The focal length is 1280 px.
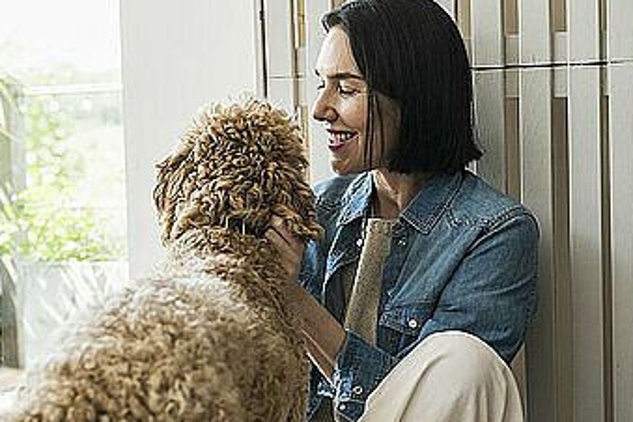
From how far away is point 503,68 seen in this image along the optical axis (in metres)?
2.42

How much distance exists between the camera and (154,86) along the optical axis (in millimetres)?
2912

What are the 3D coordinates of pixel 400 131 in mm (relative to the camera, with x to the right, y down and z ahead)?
(147, -139, 2258)

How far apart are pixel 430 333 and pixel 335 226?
336mm

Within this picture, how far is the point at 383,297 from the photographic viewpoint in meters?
2.28

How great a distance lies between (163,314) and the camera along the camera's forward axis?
150 centimetres

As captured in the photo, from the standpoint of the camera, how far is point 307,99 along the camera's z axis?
261 centimetres

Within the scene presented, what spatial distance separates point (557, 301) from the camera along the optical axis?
2.41 meters

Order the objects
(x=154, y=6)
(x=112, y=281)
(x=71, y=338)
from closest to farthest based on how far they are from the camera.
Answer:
(x=71, y=338), (x=154, y=6), (x=112, y=281)

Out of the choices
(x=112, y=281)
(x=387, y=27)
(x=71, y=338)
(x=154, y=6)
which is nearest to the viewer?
(x=71, y=338)

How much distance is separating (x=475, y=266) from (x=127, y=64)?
1.11m

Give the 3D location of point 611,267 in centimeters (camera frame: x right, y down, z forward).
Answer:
(53, 10, 236)

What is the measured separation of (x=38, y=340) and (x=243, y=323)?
218 cm

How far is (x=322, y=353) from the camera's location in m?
2.10

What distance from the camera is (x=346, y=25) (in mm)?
2268

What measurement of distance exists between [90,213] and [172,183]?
170 cm

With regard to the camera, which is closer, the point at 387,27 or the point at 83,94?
the point at 387,27

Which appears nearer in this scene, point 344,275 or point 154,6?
point 344,275

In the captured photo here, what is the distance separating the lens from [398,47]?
2239mm

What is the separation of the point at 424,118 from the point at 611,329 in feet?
1.75

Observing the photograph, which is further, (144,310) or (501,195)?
(501,195)

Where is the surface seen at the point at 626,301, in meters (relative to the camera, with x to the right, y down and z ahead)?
(0.56, 0.16, 2.35)

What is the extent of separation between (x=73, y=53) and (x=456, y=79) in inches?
62.9
